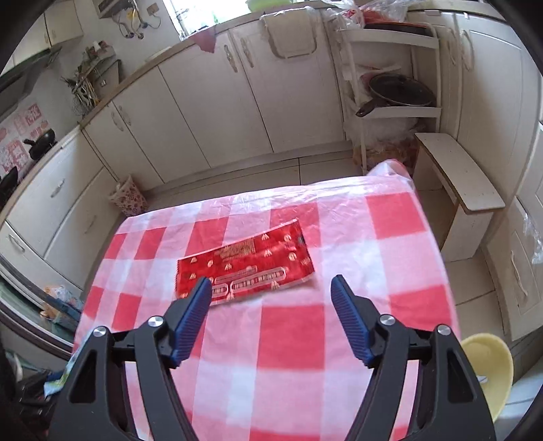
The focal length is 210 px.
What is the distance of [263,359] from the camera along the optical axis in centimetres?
14.4

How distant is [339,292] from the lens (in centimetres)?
10.0

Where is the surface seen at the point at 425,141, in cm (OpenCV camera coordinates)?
(50.8, -28.0, 50.1)

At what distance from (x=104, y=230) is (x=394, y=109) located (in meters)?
1.641

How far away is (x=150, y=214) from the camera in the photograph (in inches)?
12.85

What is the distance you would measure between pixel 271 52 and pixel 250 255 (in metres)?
0.827

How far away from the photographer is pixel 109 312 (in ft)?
0.700

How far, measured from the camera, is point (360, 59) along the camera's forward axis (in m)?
0.564

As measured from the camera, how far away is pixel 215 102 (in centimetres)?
80.4

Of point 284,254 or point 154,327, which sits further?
point 284,254

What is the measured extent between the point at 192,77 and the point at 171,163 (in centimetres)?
53.3

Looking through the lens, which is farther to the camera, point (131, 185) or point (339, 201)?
point (131, 185)

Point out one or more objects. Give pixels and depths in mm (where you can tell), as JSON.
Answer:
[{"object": "pan", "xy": [397, 92], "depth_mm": 541}, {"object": "floral bin", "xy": [127, 200], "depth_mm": 1072}, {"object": "white bench", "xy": [458, 176]}, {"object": "red wrapper", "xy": [244, 265], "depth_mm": 206}]

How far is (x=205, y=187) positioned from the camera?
1.136 m

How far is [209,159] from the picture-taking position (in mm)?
1064

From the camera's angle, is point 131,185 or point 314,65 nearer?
point 314,65

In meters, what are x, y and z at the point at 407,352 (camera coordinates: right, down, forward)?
(0.048, 0.045, 0.052)

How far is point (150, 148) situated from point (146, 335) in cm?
123.4
